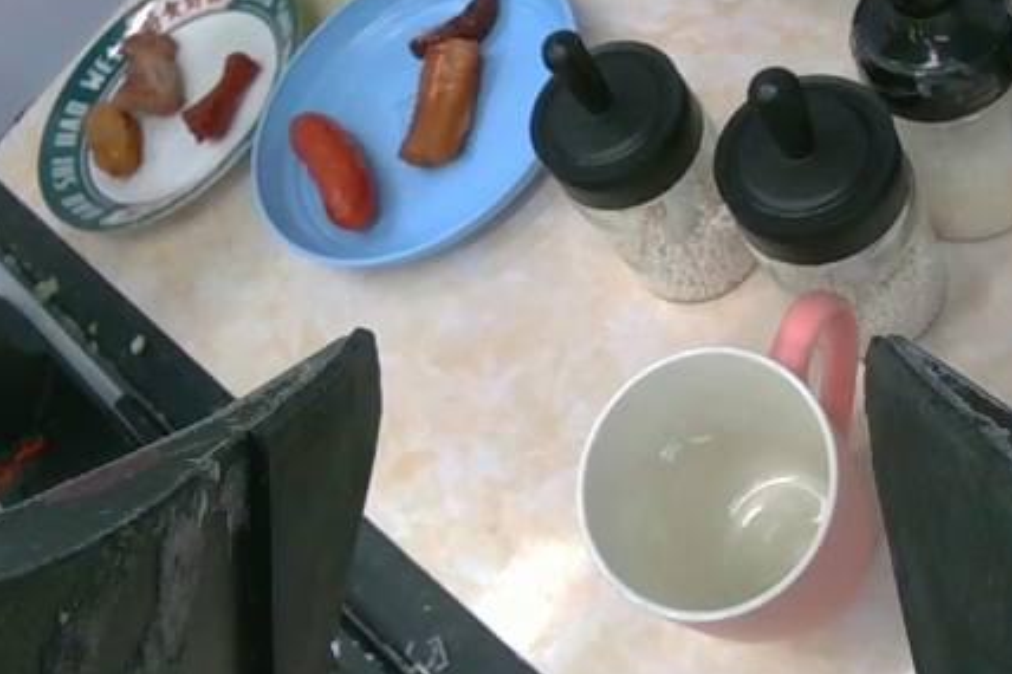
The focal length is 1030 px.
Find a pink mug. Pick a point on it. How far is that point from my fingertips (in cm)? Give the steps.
Where the fingertips would meet: at (621, 354), depth ≈ 14.9 cm
Pink mug: at (727, 526), depth ≈ 38.6 cm
Forward = object depth − fingertip depth = 38.6 − 14.9 = 23.7 cm
Right of the fingertips ≈ 3.3 cm
Down from the fingertips ≈ 9.8 cm
Total distance = √(forward² + right² + down²) = √(23.7² + 3.3² + 9.8²) = 25.9 cm
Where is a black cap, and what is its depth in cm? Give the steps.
Position in the image: (812, 159)
Opposite edges: (715, 166), (906, 166)
Size in pixels = 906 − 715 = 191 px
Physical size ≈ 6.3 cm
Distance from the camera = focal length × physical size ÷ size in pixels = 1030 × 6.3 ÷ 191 = 34.0 cm
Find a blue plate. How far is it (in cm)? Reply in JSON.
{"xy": [351, 74], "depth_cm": 59.7}
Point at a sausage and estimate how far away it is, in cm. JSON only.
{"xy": [332, 157], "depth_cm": 54.1}
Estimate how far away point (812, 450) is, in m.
0.36
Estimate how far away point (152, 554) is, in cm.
7.9
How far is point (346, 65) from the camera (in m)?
0.60
